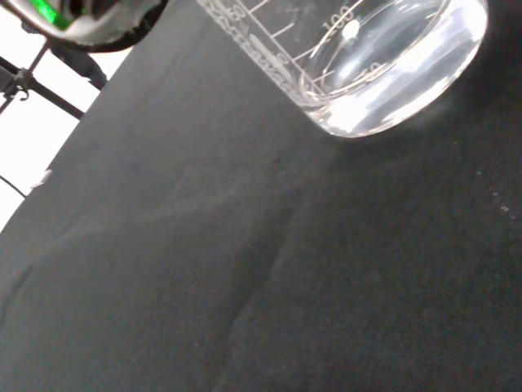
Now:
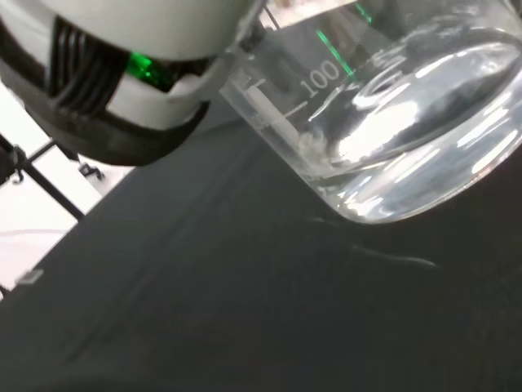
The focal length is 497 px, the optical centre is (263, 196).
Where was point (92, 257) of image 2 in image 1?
[90, 143]
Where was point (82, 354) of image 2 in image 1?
[74, 223]
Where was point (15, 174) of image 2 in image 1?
[21, 92]
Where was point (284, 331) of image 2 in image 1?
[246, 134]
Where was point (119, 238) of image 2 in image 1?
[112, 118]
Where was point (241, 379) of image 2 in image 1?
[204, 191]
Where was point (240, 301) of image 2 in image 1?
[208, 125]
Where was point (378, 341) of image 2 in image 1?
hidden
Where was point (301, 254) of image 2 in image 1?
hidden
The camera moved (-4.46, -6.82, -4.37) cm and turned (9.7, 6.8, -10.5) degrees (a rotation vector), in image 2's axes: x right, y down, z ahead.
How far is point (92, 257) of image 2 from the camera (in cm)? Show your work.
Match in image 1: (90, 143)
Lens distortion: small
With the camera's turn undone = (90, 143) rotated by (-9.7, -6.8, 10.5) degrees = (28, 189)
Shift in y = 189 - 257 = -68 px
Pixels from centre = 189 - 196 = -7 px
Depth = (focal length * move down - pixels from centre * move ahead) / shift = (497 * (-6.82) - (-7) * (-4.37)) / (-68) = (-3389.54 - 30.59) / (-68) = -3420.13 / (-68) = 50.3 cm
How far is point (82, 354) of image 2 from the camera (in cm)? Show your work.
Match in image 1: (74, 223)
Lens distortion: small
With the camera's turn undone = (74, 223) rotated by (-9.7, -6.8, 10.5) degrees = (-11, 269)
Shift in x = -11 - 82 = -93 px
Pixels from centre = -11 - 263 = -274 px
Depth = (focal length * move right - pixels from centre * move ahead) / shift = (497 * (-4.46) - (-274) * (-4.37)) / (-93) = (-2216.62 - 1197.38) / (-93) = -3414 / (-93) = 36.7 cm
